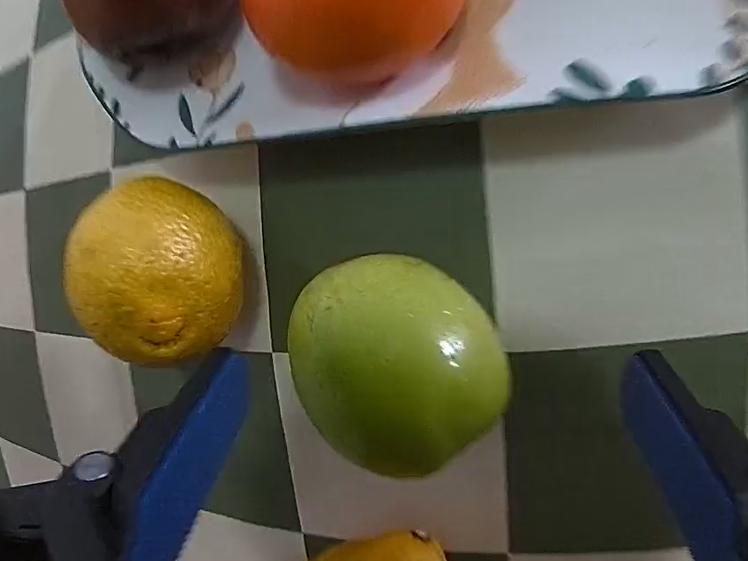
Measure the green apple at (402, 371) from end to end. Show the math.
Actual size ≈ 5.5 cm
Edge pixels: (323, 272), (463, 448)
Apparent size = √((463 - 323)² + (448 - 272)²) = 225 px
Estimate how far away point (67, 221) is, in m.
0.21
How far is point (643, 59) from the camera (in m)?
0.13
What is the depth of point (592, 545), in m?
0.15
